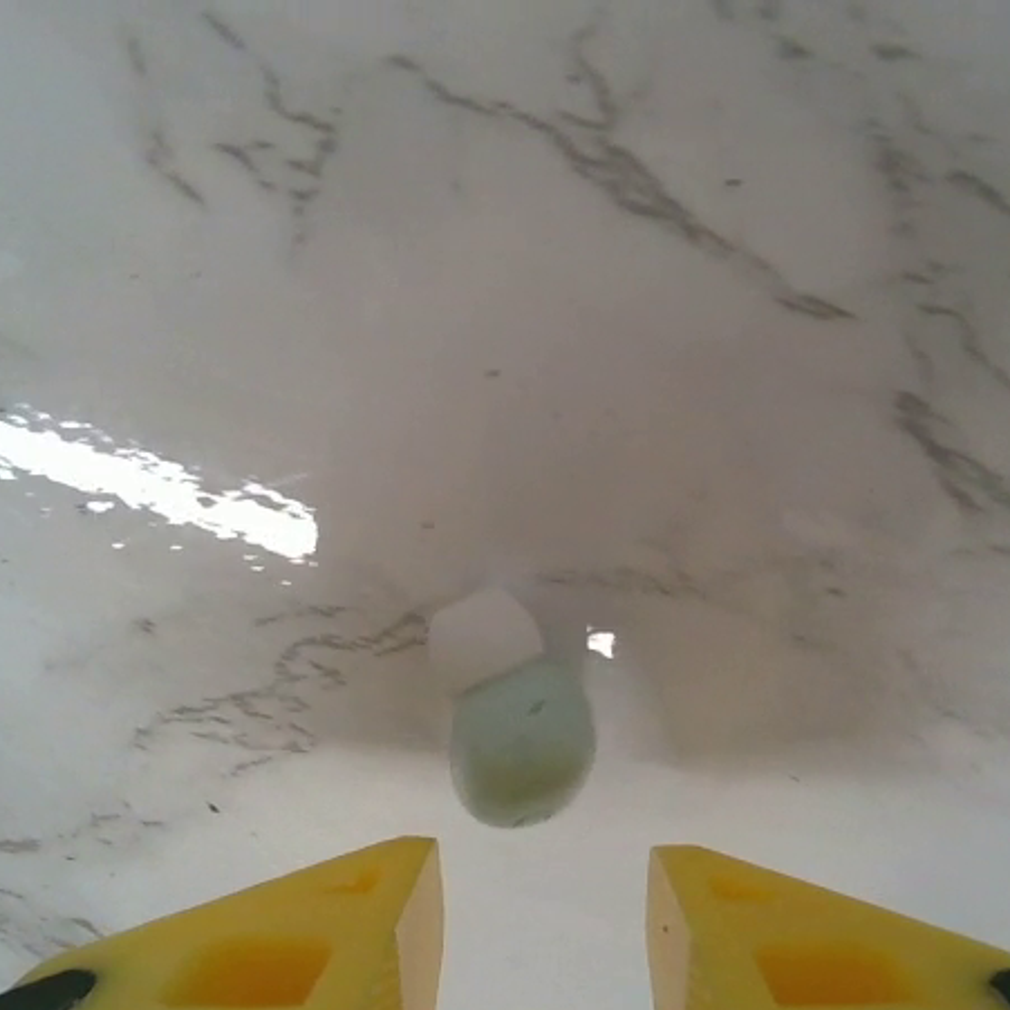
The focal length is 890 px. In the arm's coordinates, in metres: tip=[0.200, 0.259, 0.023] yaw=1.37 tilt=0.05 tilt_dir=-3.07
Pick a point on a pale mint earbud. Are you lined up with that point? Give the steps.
Pale mint earbud: at (525, 737)
Going straight down, the gripper lands at: (547, 832)
Gap right in the image ≈ -0.002 m
Gap up in the image ≈ 0.011 m
Image right, in the arm's axes = (cos(yaw), sin(yaw)) = (cos(1.37), sin(1.37)) = (0.199, 0.980)
Image up, in the arm's axes = (-sin(yaw), cos(yaw)) = (-0.980, 0.199)
Move = gap right × image right + gap up × image up = -0.002 × (0.199, 0.980) + 0.011 × (-0.980, 0.199) = (-0.011, 0.000) m
Goal = tip + move = (0.200, 0.259) + (-0.011, 0.000) = (0.189, 0.259) m
Length of the move = √((-0.011)² + 0.000²) = 0.011 m
Lined up (within 0.02 m)? 0.011 < 0.02, so yes
